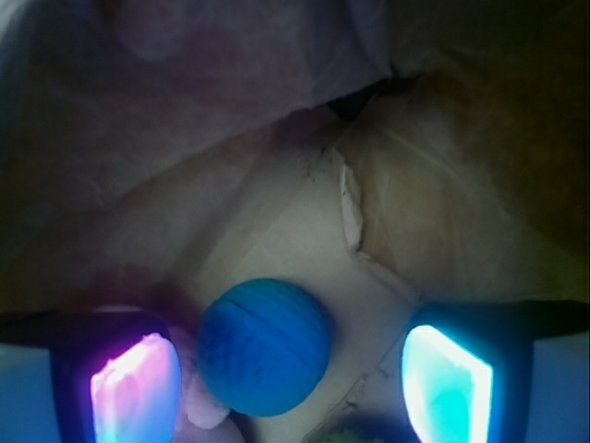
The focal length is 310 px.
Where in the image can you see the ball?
[264, 345]

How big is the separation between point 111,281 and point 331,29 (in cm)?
10.4

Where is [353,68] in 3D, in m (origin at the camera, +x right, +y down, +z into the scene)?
(0.015, -0.032, 0.061)

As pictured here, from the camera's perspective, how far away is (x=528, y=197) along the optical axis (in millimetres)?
106

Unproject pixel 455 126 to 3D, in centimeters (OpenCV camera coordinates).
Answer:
(6.3, -3.6, 10.7)

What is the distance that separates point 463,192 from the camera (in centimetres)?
11.1

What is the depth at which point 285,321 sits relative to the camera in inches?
3.34

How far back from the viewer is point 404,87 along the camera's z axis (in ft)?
0.345

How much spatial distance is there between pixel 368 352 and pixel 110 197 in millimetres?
98

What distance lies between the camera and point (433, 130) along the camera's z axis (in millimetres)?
109

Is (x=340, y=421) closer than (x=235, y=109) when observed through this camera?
No

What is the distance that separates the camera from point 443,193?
111mm

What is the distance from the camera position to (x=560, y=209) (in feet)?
0.341

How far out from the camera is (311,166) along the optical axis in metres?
0.121

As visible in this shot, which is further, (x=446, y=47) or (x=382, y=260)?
(x=382, y=260)

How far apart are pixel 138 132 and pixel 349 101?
0.081 m

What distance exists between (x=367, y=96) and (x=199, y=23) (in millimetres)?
88

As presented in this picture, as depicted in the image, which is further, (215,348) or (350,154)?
(350,154)
